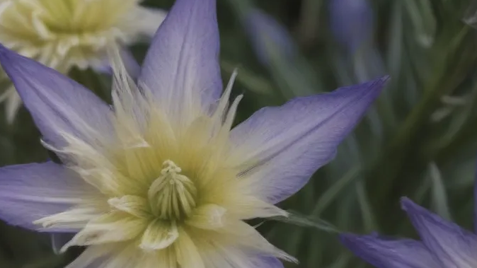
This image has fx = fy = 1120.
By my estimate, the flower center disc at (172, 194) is 19 centimeters from the camera.
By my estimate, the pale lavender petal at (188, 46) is 19 centimeters from the camera.
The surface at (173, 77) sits 19 centimeters from the camera.
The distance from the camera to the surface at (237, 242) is 19 centimeters.
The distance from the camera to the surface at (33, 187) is 19 centimeters.
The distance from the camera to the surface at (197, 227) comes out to 19 centimeters.
